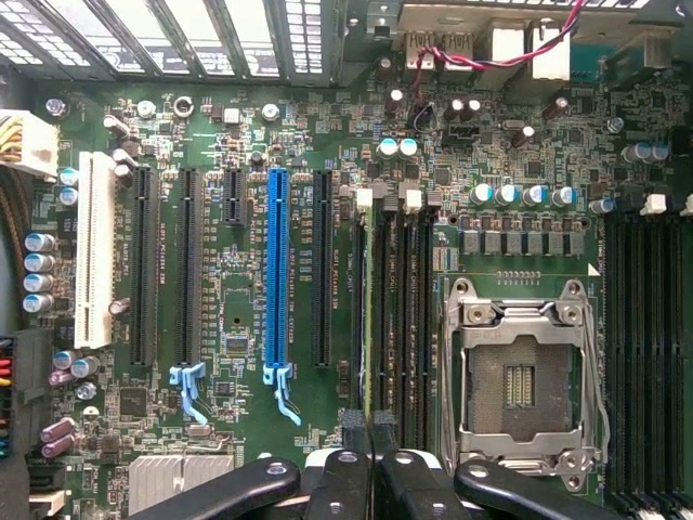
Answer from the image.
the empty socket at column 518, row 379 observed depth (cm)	21
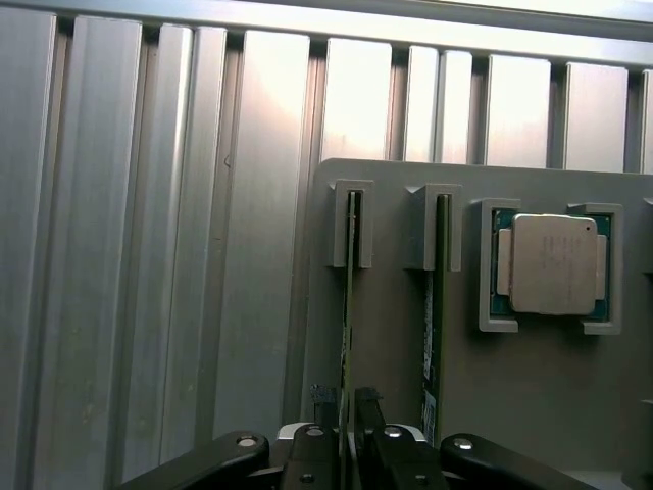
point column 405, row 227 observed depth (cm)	18
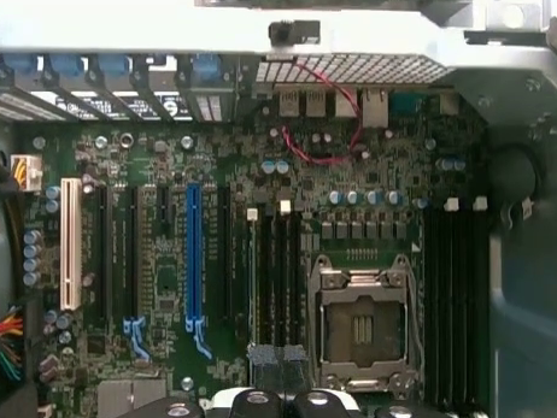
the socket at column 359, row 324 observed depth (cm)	34
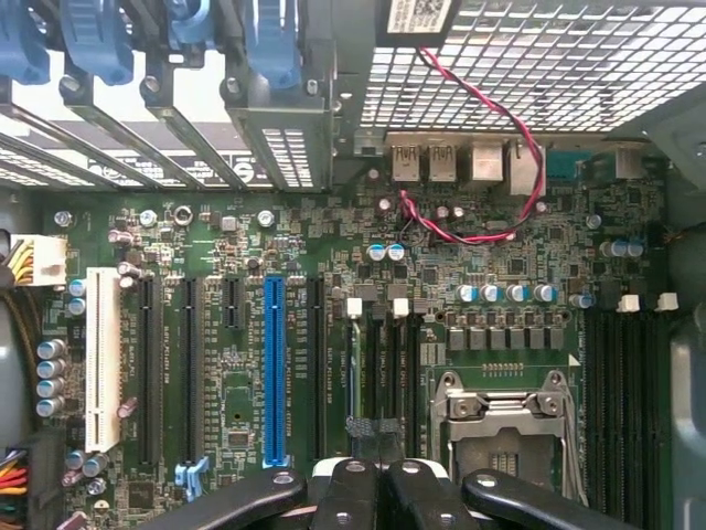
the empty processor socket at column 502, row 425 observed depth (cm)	22
